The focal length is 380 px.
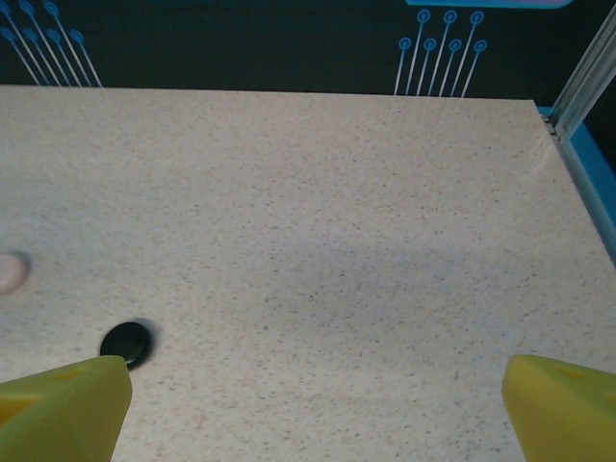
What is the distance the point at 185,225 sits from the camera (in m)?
0.465

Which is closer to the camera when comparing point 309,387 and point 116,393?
point 116,393

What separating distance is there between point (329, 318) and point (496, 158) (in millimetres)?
343

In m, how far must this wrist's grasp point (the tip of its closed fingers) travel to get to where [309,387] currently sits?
0.281

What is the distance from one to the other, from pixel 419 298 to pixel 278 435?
0.643ft

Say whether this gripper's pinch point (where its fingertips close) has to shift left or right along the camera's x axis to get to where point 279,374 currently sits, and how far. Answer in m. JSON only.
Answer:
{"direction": "left", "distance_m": 0.030}

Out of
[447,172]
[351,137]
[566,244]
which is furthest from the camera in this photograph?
[351,137]

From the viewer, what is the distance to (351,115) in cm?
59.2

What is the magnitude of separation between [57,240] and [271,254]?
264mm

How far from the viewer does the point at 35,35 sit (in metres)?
0.579

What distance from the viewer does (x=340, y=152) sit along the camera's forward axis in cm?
54.1

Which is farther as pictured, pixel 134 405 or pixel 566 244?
pixel 566 244

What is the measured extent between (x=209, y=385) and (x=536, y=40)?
24.62 inches

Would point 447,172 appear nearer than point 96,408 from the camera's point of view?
No

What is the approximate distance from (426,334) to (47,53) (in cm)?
70.4

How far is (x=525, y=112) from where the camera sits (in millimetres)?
595

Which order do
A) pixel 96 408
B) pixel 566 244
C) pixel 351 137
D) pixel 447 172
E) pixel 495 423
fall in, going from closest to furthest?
pixel 96 408, pixel 495 423, pixel 566 244, pixel 447 172, pixel 351 137

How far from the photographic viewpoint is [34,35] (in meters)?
0.579

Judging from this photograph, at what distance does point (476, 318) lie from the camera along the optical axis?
0.391 metres

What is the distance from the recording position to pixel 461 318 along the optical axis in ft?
1.285

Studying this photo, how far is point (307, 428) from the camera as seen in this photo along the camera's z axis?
33.1 cm

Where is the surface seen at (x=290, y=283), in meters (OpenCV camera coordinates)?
(-0.021, 0.054, 0.417)

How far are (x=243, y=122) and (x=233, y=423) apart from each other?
423 mm

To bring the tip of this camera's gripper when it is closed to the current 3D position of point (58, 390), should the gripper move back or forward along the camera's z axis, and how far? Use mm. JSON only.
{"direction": "back", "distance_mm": 20}

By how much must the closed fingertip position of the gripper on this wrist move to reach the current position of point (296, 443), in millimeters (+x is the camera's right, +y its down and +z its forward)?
(-12, 146, 231)

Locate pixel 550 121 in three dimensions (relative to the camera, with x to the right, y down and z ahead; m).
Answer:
(0.390, -0.183, 0.605)

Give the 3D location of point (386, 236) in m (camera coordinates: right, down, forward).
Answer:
(0.093, 0.002, 0.454)
